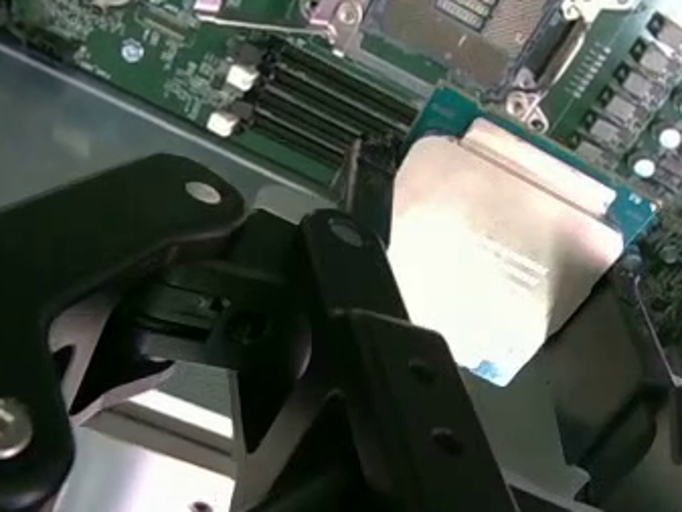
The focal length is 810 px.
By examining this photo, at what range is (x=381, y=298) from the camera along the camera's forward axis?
4.08 inches

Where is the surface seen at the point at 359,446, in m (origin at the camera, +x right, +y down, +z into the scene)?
(0.002, 0.019, 0.081)

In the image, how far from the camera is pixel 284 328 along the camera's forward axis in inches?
4.34

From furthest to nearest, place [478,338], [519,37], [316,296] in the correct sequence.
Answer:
[519,37] > [478,338] > [316,296]

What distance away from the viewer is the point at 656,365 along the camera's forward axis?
0.422 ft

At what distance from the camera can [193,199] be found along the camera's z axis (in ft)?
0.35

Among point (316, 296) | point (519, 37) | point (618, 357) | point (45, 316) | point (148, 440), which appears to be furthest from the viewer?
point (519, 37)

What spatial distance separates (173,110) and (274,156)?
42 mm

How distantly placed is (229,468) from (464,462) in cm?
13.9

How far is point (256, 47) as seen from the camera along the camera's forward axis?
28.7cm

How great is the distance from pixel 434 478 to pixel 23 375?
38 mm

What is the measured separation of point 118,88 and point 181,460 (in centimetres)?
16.8

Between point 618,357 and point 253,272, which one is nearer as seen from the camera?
point 253,272

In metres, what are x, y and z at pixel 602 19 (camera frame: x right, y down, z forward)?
(0.093, -0.085, 0.282)

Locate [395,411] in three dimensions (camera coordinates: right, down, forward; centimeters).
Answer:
(0.6, 1.6, 8.0)

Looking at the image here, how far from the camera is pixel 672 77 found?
29.0 cm

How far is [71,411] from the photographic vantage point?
10.2 centimetres

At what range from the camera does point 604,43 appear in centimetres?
28.6

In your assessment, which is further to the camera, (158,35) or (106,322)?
(158,35)

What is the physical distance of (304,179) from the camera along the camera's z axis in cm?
33.0

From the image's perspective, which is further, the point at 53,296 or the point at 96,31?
the point at 96,31

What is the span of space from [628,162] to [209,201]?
240 mm

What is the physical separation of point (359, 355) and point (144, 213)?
0.03m
